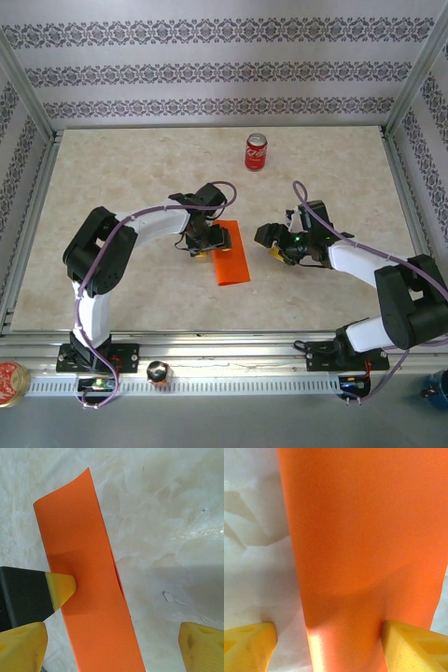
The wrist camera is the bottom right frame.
### How far across, left or right, is the paper at pixel column 365, row 540 from the jaws? Measure in metres.
0.016 m to the right

### The paper at pixel column 365, row 540: does the gripper go up or down in its camera picture to point straight at it?
up

